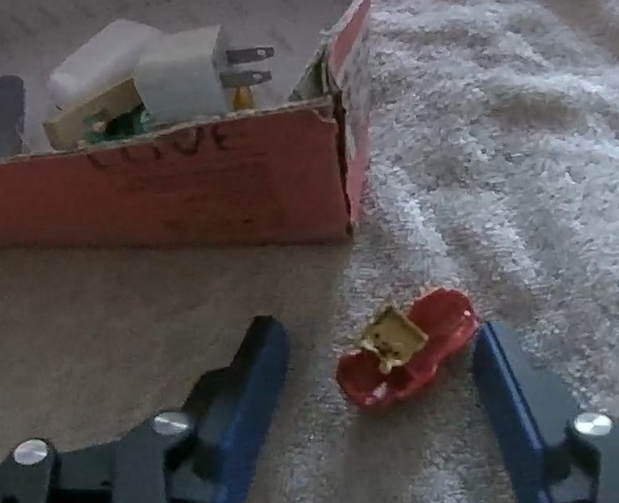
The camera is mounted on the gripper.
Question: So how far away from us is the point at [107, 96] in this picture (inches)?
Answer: about 6.2 in

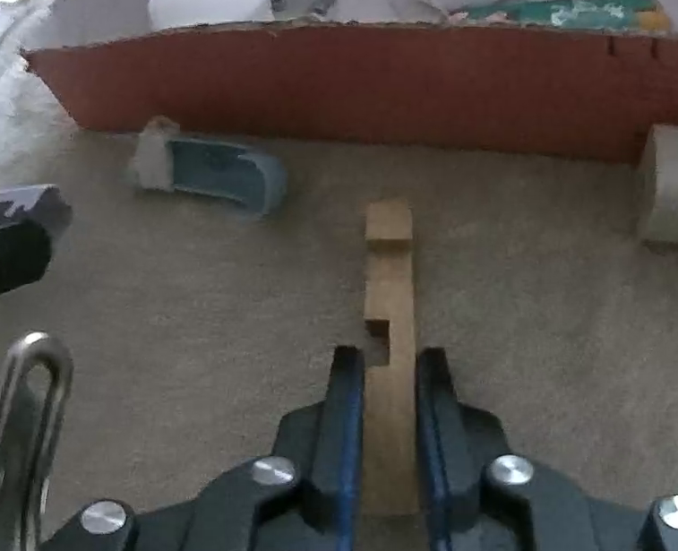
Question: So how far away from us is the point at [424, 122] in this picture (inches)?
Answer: about 5.8 in

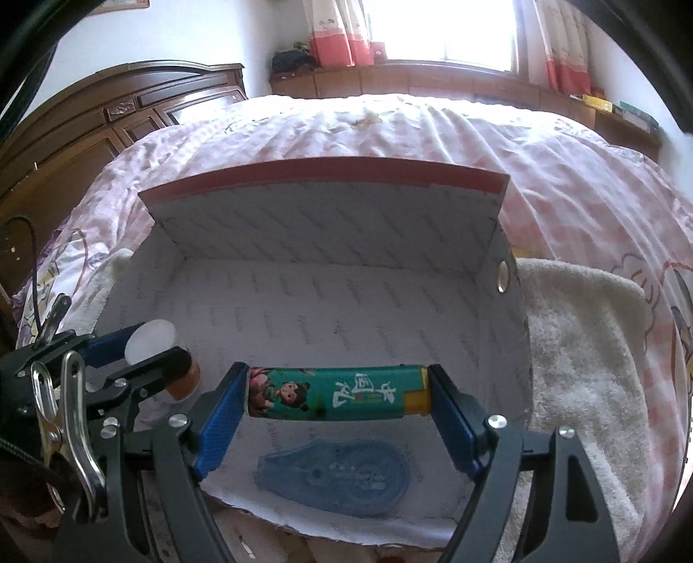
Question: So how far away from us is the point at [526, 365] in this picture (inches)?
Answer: about 3.5 in

